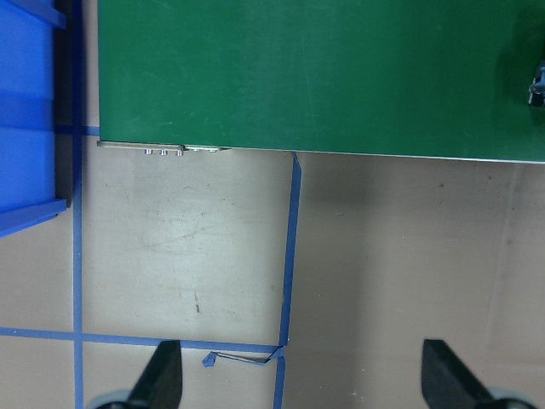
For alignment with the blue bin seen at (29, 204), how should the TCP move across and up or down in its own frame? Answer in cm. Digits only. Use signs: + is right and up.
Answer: (-25.2, 3.4)
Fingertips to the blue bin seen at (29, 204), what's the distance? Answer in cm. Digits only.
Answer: 34.0
